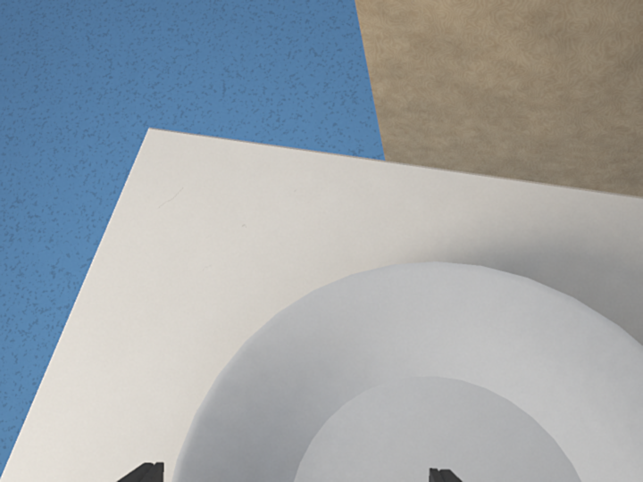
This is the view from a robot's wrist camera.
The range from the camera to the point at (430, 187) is 24.3 cm.
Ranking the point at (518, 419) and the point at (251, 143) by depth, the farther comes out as the point at (251, 143).
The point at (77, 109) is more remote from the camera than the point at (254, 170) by 131.6 cm.
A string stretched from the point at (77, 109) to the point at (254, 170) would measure 154.5 cm.
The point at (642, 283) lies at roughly 20.9 cm from the camera.
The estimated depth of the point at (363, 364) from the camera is 21.3 cm.
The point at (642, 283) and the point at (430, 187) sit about 9.6 cm from each other.
